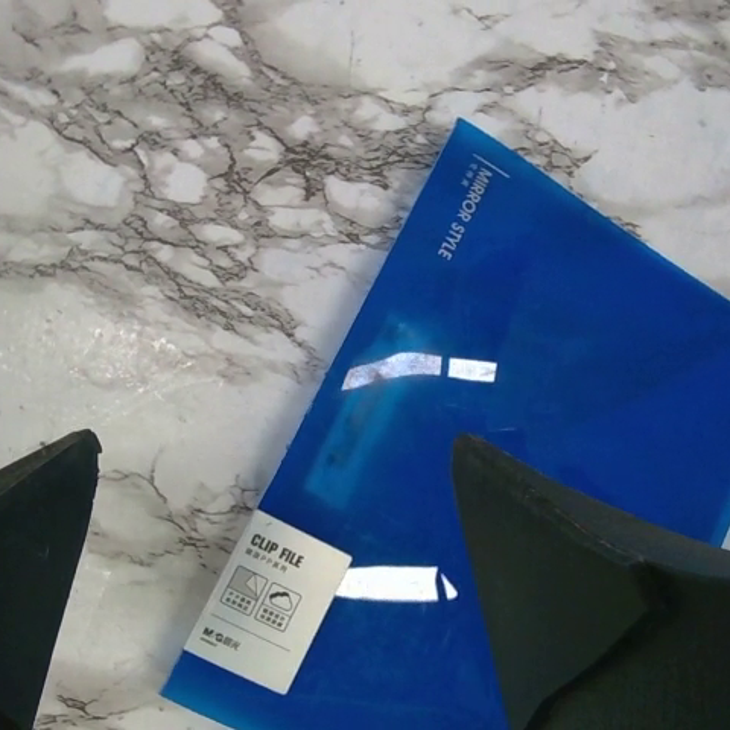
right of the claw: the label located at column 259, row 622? no
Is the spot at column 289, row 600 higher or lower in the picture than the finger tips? lower
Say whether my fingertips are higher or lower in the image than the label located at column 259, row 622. higher
